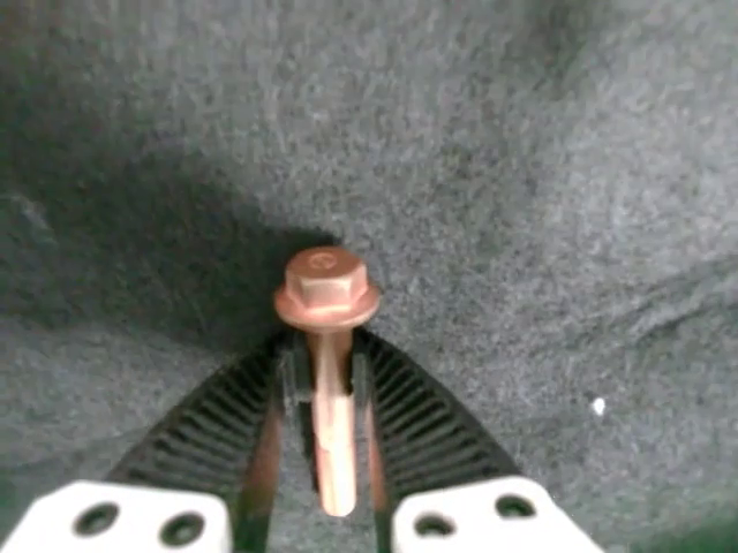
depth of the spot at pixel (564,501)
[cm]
14.5

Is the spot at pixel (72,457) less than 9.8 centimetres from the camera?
no

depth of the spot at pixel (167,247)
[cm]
11.3

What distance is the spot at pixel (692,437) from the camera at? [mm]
134

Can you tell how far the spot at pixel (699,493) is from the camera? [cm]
14.4

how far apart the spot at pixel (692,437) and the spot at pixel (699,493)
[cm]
2.2

